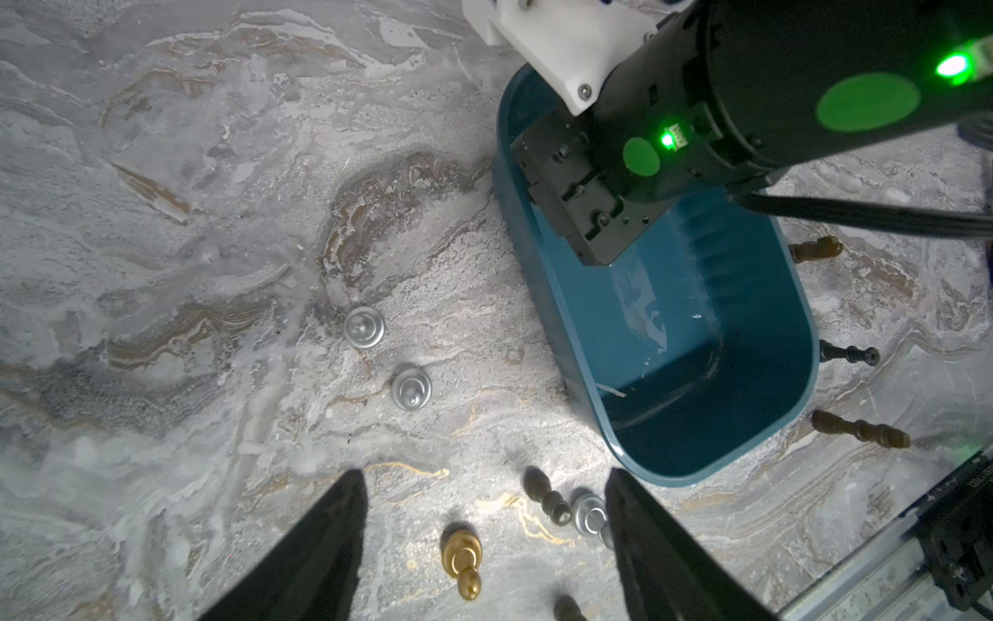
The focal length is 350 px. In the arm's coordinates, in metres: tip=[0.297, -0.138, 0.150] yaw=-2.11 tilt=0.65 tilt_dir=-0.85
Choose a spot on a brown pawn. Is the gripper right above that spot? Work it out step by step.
Brown pawn: pixel (539, 490)
Where the gripper would land: (442, 408)
Gap right in the picture ≈ 0.059 m
Gap up in the picture ≈ -0.046 m
Picture right, in the arm's axes = (cos(yaw), sin(yaw)) = (cos(-2.11), sin(-2.11)) = (-0.513, -0.858)
Picture up, in the arm's axes = (-sin(yaw), cos(yaw)) = (0.858, -0.513)
Move = gap right * picture right + gap up * picture up = 0.059 * (-0.513, -0.858) + (-0.046) * (0.858, -0.513) = (-0.070, -0.027) m
Goal = tip + move = (0.297, -0.138) + (-0.070, -0.027) = (0.227, -0.165) m
Length of the move = sqrt((-0.070)^2 + (-0.027)^2) = 0.075 m
Lined up (within 0.02 m)? 0.075 >= 0.02, so no
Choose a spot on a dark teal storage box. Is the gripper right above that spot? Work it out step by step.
Dark teal storage box: pixel (680, 328)
Where the gripper would land: (442, 408)
Gap right in the picture ≈ 0.184 m
Gap up in the picture ≈ 0.048 m
Picture right, in the arm's axes = (cos(yaw), sin(yaw)) = (cos(-2.11), sin(-2.11)) = (-0.513, -0.858)
Picture up, in the arm's axes = (-sin(yaw), cos(yaw)) = (0.858, -0.513)
Move = gap right * picture right + gap up * picture up = 0.184 * (-0.513, -0.858) + 0.048 * (0.858, -0.513) = (-0.053, -0.182) m
Goal = tip + move = (0.297, -0.138) + (-0.053, -0.182) = (0.244, -0.320) m
Length of the move = sqrt((-0.053)^2 + (-0.182)^2) = 0.190 m
Lined up (within 0.02 m)? 0.190 >= 0.02, so no
